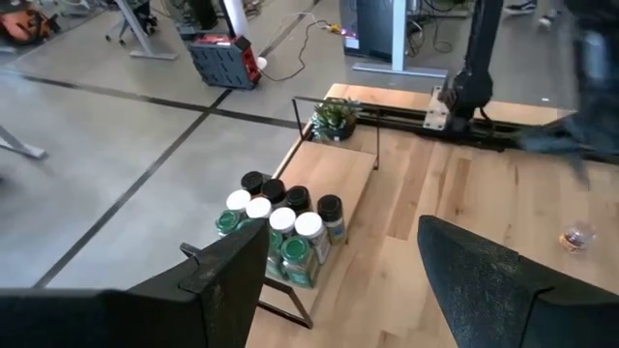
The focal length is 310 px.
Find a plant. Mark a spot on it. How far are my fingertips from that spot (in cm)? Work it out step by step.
Where the fingertips would meet: pixel (340, 231), depth ≈ 11.0 cm
Plant: pixel (334, 116), depth ≈ 79.9 cm
Ahead = object depth - fingertip depth = 79.9 - 11.0 = 68.9 cm
Right of the fingertips ≈ 4.7 cm
Down from the fingertips ≈ -17.3 cm
Total distance = √(ahead² + right² + down²) = √(68.9² + 4.7² + (-17.3)²) = 71.2 cm
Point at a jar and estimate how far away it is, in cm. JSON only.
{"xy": [310, 227], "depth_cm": 51.0}
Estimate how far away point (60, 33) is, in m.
4.34
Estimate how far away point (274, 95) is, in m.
2.53
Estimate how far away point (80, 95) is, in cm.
302.6
